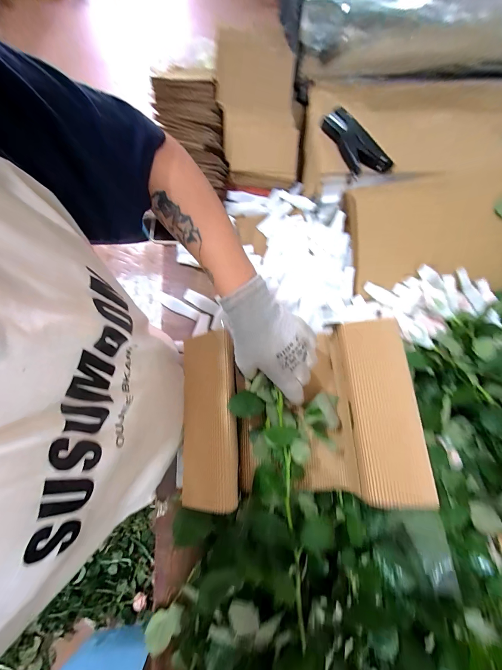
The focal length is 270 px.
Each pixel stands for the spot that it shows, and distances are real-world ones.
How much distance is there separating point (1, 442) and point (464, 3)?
2.832 ft

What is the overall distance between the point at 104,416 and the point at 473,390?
499 millimetres

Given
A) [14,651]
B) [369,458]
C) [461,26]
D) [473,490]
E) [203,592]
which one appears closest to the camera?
[203,592]

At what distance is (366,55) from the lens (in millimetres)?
526

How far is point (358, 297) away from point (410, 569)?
40.4 cm

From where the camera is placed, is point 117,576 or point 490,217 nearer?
point 490,217

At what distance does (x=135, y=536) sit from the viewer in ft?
3.742

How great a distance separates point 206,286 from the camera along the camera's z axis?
555mm

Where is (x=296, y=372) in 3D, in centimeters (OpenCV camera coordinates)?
(5.3, 4.3, 31.8)

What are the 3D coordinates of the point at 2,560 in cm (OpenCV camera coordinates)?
(-13.9, 12.6, 15.1)

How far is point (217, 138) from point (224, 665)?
83.9 cm

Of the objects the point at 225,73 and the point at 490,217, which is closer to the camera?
the point at 490,217

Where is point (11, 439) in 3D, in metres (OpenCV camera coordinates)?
(-0.138, 0.061, 0.156)

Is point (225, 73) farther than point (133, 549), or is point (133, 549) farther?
point (133, 549)

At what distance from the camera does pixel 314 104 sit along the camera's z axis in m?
0.548

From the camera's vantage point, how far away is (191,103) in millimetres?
613

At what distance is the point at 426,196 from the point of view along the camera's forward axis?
1.685ft

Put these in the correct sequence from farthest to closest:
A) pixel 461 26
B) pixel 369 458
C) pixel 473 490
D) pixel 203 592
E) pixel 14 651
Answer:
pixel 14 651
pixel 461 26
pixel 473 490
pixel 369 458
pixel 203 592

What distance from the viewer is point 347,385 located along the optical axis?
1.228ft

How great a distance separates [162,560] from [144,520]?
2.956ft

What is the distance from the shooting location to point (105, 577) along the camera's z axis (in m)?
1.098

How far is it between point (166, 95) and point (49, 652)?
196.3cm

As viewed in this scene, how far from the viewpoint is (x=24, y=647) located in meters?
1.035
